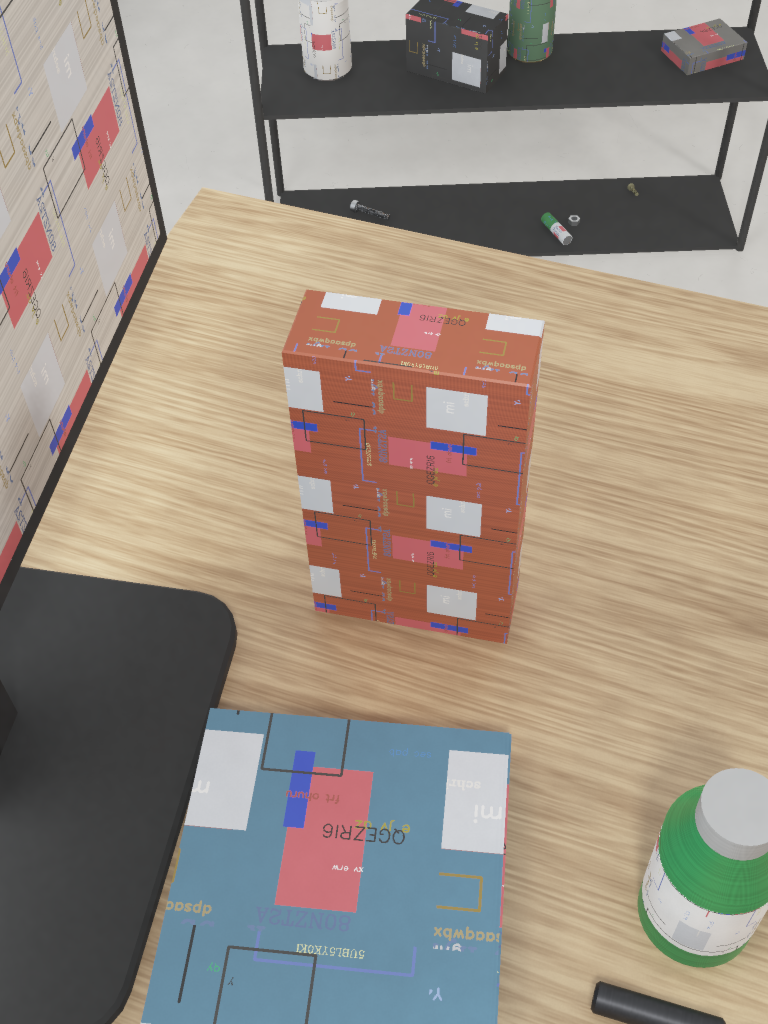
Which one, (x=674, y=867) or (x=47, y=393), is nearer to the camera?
(x=674, y=867)

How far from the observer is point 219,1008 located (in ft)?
1.574

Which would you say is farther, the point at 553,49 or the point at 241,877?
the point at 553,49

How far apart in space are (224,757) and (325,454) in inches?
5.63

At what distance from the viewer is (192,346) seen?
0.746 m

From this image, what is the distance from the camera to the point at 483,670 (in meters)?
0.600

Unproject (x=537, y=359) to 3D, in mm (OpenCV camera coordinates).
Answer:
(60, -59, 479)

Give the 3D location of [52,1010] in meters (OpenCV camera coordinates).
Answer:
(-0.134, 0.201, 0.496)

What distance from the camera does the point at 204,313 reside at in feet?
2.505

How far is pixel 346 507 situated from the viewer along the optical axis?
55.0 cm

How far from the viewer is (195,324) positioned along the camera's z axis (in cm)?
75.8

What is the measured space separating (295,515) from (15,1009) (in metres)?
0.278

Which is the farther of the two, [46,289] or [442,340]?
[46,289]

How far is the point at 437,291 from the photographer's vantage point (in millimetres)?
770

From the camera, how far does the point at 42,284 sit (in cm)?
52.5

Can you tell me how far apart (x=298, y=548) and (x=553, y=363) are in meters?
0.197

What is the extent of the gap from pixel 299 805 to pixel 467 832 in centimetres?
7.3
